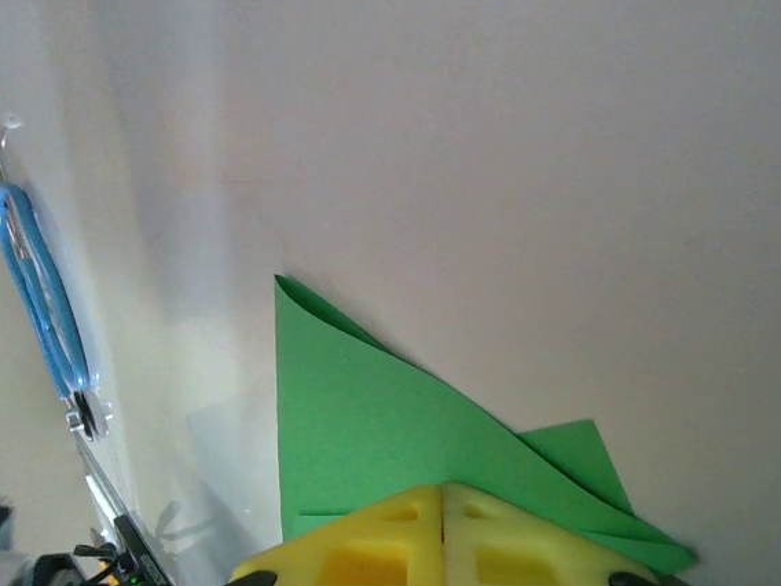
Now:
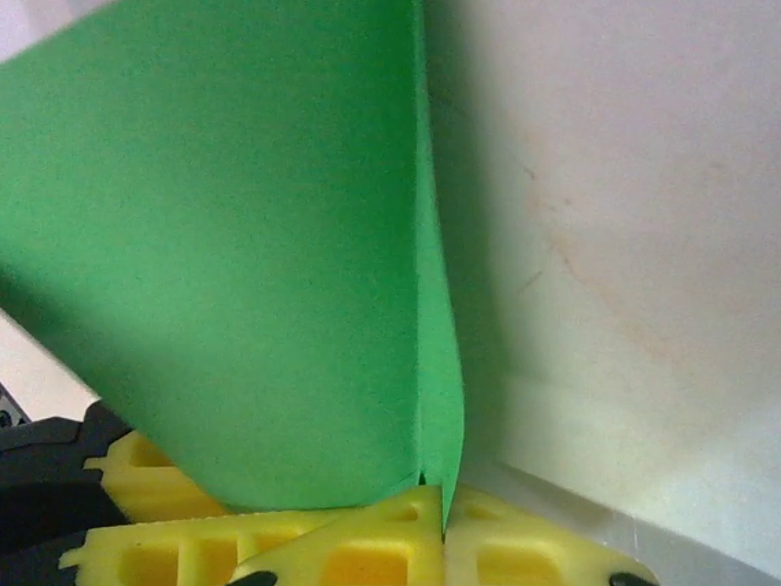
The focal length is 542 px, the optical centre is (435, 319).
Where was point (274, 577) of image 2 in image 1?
on the gripper
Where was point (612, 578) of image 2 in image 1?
on the gripper
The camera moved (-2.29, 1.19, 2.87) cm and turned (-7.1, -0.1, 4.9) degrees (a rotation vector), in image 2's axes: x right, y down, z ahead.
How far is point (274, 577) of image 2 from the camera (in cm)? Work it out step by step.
Same point in image 1: it moves with the camera, so can't triangulate
Depth ≈ 6.3 cm
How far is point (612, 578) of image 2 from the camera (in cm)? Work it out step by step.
Same point in image 1: it moves with the camera, so can't triangulate
Depth ≈ 6.2 cm
